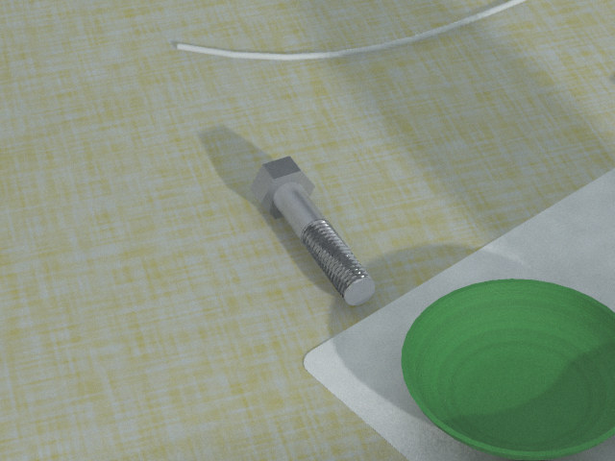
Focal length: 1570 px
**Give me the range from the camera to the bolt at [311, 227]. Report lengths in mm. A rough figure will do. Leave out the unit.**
901

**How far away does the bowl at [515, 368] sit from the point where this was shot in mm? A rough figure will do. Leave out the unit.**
839

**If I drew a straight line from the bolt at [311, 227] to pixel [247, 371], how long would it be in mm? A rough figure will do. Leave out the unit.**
101

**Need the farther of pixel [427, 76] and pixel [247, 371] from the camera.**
pixel [427, 76]

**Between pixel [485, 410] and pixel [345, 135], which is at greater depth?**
pixel [345, 135]

